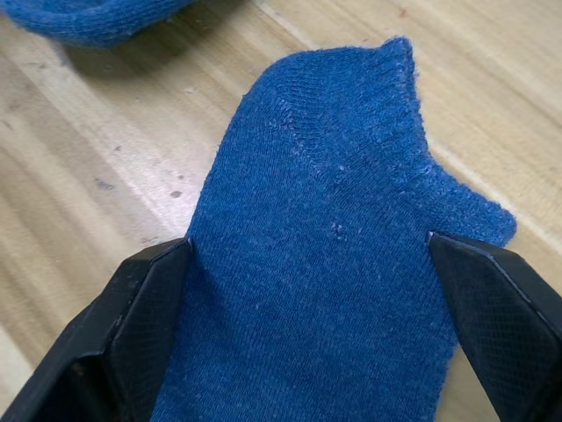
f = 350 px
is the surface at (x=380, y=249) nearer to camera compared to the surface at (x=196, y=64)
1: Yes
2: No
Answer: 1
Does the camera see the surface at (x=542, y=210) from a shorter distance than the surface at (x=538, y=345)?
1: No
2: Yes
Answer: 1
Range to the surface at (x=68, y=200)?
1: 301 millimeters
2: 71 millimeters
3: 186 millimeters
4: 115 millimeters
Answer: 4
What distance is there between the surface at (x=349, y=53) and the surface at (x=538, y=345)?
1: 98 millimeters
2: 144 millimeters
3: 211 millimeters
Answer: 1
